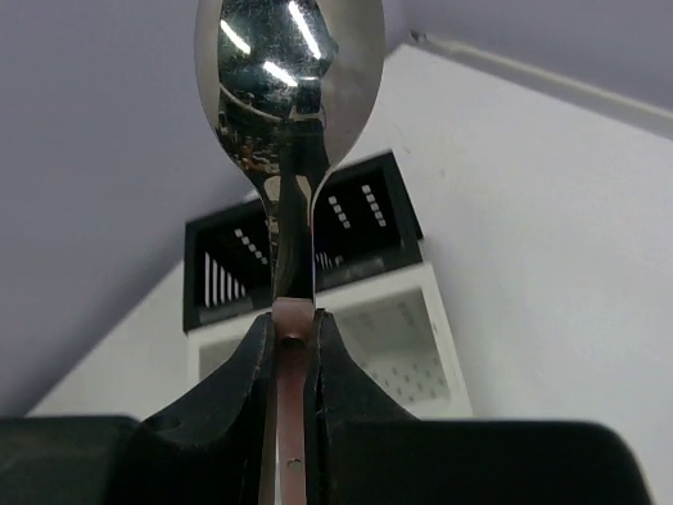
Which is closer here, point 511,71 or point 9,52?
point 9,52

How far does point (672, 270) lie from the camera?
41.3 cm

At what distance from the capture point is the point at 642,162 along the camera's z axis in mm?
471

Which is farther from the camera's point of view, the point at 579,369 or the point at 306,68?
the point at 579,369

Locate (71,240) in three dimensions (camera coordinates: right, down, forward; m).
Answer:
(-0.277, -0.012, 0.516)

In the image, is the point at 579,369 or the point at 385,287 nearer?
the point at 385,287

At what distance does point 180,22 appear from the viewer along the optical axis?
0.480 metres

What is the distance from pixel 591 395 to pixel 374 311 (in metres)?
0.181

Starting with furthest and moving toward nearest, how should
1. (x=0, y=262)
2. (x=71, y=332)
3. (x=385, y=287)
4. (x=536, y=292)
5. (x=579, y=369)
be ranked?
(x=71, y=332), (x=0, y=262), (x=536, y=292), (x=579, y=369), (x=385, y=287)

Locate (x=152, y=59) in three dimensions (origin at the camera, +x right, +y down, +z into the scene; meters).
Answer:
(-0.176, -0.184, 0.479)

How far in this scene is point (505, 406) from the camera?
0.399m

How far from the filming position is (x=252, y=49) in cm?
10.6

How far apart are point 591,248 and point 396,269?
0.205 meters

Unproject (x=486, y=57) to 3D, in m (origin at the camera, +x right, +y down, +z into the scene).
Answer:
(0.179, -0.234, 0.616)

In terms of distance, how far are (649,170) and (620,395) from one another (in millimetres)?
211

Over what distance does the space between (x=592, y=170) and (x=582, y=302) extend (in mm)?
138

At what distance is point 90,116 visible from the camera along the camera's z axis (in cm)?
46.7

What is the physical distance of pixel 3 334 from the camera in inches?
20.33

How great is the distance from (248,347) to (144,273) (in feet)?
1.743

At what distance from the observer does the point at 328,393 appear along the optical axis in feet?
0.283

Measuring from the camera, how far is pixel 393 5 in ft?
2.142

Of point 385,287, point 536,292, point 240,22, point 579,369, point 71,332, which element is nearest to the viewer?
point 240,22

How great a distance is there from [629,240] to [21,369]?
631 mm
